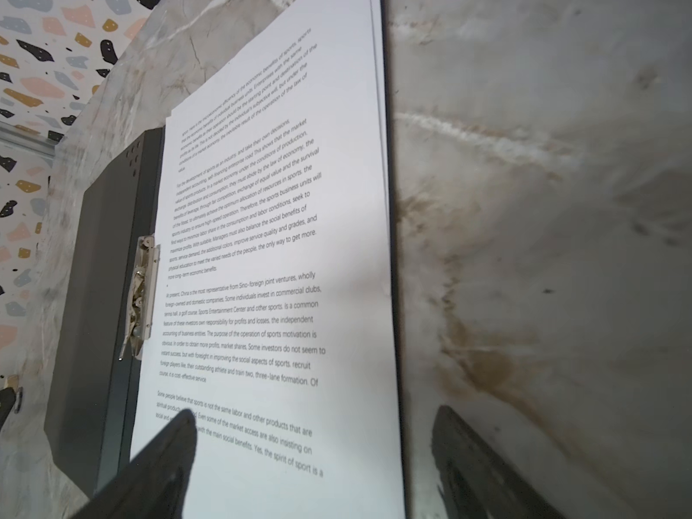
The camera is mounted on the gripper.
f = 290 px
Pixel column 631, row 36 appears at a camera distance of 90 mm.
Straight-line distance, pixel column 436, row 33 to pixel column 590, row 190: 82 mm.
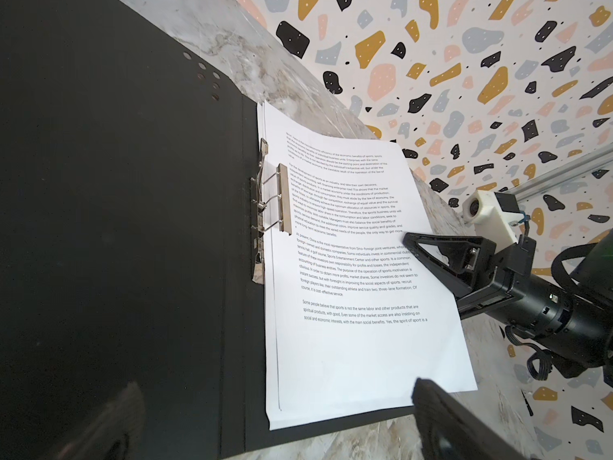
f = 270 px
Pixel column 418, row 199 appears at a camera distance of 373 mm.
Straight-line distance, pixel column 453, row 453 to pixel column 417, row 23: 545 mm.
